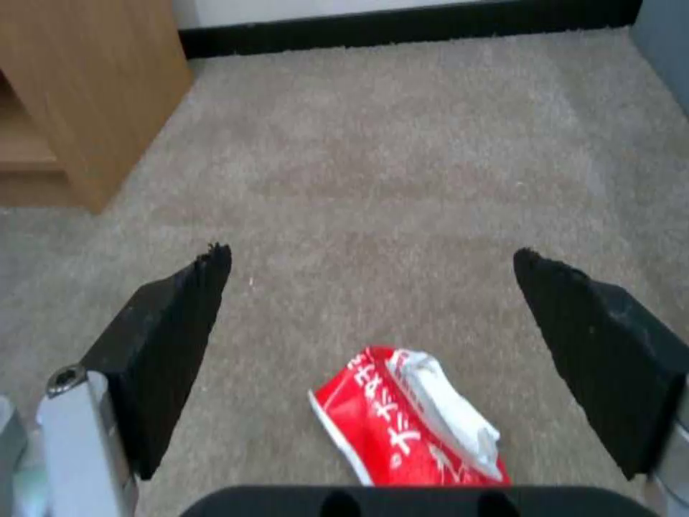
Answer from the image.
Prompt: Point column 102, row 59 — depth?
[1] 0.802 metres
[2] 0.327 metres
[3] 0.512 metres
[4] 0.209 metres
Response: [3] 0.512 metres

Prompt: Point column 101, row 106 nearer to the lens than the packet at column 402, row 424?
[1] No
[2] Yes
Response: [1] No

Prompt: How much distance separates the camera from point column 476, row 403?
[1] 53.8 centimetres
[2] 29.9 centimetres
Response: [2] 29.9 centimetres

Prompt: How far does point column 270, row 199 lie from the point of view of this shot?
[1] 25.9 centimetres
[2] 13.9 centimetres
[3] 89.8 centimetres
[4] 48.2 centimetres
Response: [4] 48.2 centimetres

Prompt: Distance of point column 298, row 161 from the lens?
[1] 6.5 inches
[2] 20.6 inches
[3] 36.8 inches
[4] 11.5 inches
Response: [2] 20.6 inches

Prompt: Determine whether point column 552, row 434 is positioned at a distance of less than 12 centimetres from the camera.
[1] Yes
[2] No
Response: [2] No

